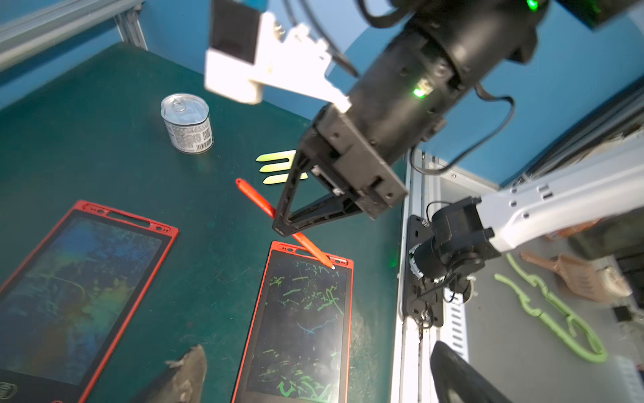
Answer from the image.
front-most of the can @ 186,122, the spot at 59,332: The spot at 59,332.
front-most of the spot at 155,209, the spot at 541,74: The spot at 155,209.
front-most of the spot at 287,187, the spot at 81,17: The spot at 287,187.
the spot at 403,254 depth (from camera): 42 centimetres.
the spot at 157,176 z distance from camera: 37 centimetres.
